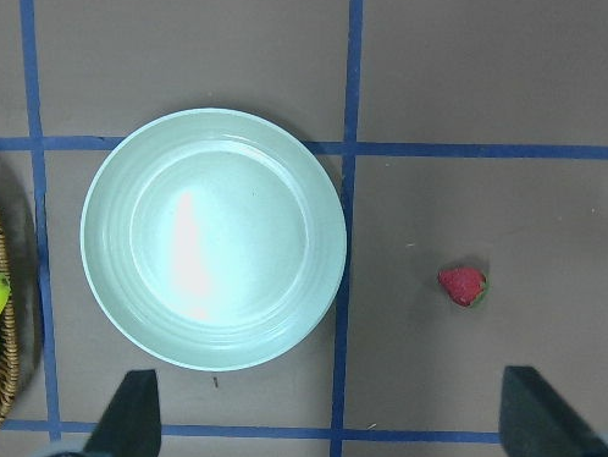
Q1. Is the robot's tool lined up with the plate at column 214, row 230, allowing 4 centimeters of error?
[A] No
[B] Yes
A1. [A]

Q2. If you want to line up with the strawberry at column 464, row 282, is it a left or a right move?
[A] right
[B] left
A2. [A]

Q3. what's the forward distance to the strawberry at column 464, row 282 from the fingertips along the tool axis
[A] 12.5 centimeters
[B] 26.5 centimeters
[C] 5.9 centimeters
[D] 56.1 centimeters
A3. [B]

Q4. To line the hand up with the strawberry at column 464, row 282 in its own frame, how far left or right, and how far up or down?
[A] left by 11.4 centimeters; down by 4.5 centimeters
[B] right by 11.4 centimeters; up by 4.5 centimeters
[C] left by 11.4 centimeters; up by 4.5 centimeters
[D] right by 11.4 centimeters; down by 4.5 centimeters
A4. [D]

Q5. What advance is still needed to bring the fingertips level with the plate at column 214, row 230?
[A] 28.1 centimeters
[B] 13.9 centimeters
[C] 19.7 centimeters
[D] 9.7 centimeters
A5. [A]

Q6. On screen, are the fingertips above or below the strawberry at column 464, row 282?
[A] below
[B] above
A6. [A]

